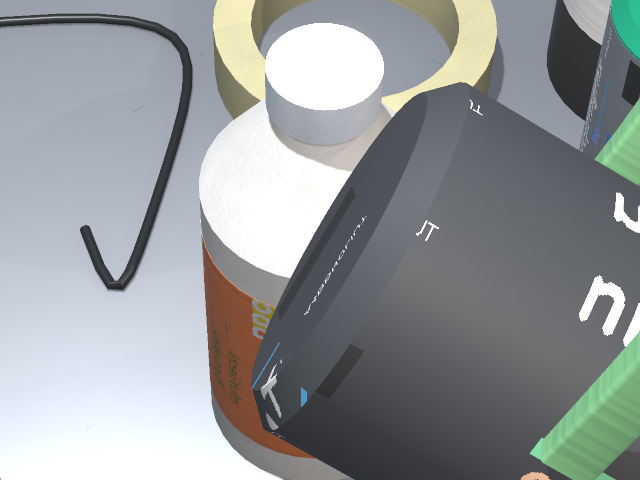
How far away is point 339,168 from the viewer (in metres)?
0.434

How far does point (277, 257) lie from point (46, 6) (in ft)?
0.814

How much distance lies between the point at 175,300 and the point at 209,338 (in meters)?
0.064

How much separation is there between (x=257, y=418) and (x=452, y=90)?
19.3 cm

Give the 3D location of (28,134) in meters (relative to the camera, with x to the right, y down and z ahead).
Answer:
(-0.106, -0.038, 0.613)

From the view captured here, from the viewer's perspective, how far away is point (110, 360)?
0.554 m

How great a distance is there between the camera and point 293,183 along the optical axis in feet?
1.431

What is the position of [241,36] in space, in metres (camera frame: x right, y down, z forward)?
(-0.028, -0.074, 0.611)

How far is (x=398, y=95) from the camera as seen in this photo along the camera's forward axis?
1.954 feet

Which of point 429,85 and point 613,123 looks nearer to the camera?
point 613,123

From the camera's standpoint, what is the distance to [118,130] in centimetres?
61.5

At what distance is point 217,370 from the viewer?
511mm

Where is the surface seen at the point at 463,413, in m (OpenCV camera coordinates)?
(0.027, 0.032, 0.315)

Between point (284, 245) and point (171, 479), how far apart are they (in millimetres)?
119

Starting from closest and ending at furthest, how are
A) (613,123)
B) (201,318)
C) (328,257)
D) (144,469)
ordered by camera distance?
(328,257) < (613,123) < (144,469) < (201,318)

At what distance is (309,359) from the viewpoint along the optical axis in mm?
318

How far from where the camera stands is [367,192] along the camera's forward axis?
34.4cm

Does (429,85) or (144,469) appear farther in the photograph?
(429,85)

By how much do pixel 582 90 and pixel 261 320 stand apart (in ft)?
0.657

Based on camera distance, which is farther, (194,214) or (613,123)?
(194,214)

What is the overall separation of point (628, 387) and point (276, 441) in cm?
23.2

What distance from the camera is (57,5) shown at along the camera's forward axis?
65.3cm

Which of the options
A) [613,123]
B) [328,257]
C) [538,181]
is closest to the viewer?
[538,181]
